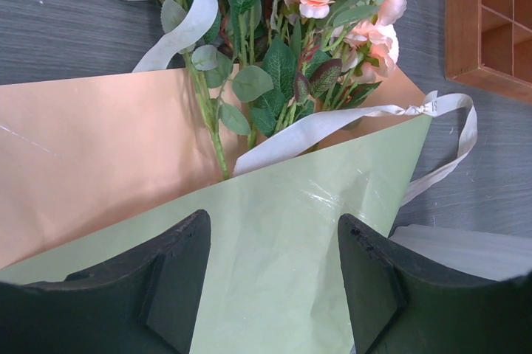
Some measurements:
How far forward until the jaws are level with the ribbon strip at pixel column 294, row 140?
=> roughly 4.7in
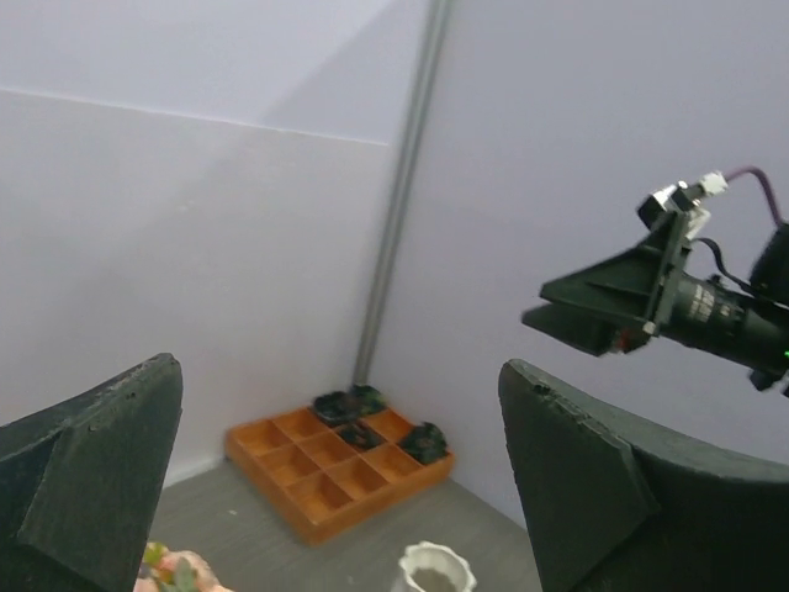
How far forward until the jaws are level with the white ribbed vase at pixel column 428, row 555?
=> roughly 2.4in
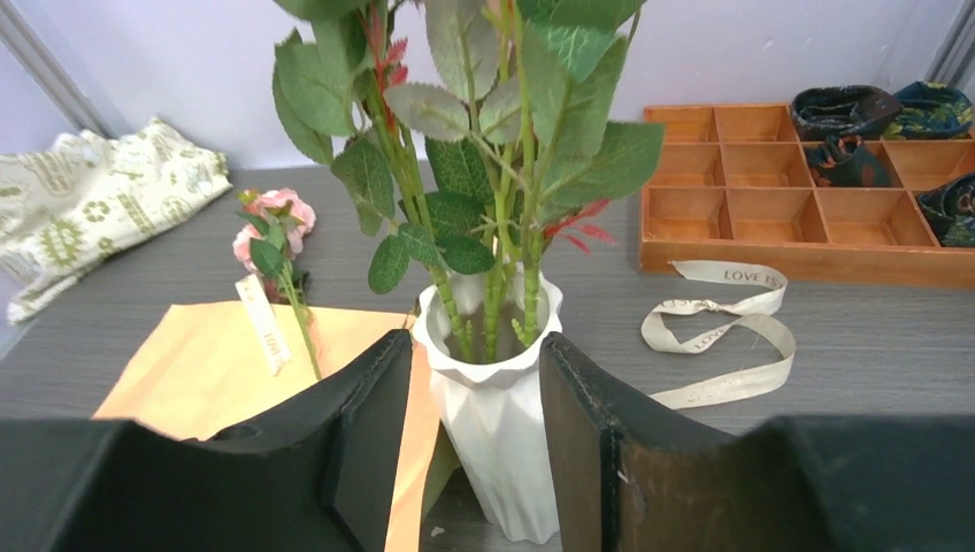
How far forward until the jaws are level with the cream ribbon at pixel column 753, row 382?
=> roughly 5.0in
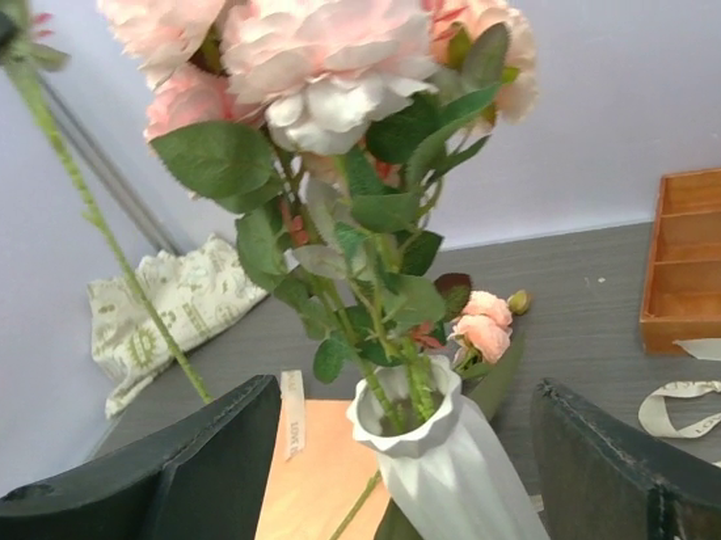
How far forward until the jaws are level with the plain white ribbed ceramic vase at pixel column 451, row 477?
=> roughly 2.3in
